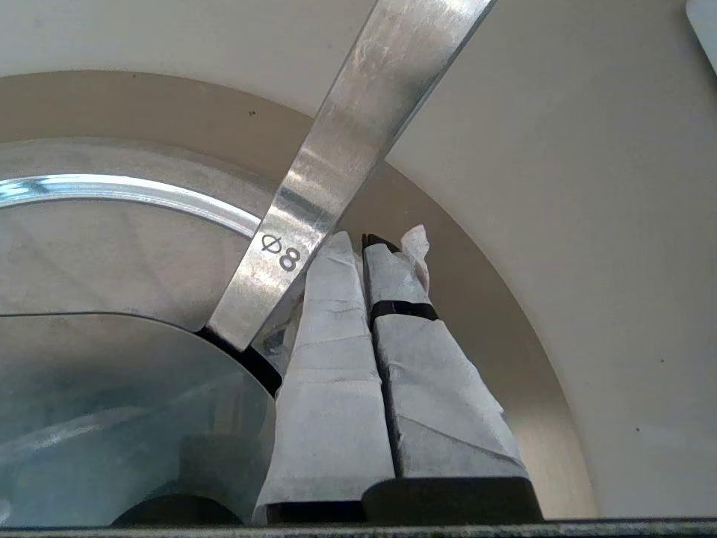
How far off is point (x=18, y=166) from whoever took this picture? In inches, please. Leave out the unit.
5.5
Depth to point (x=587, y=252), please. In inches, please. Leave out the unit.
7.4
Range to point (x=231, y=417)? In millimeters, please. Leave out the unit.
146
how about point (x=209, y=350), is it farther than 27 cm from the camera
No.
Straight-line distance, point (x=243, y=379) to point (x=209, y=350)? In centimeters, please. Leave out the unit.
1.4
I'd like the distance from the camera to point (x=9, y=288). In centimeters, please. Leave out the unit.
14.0
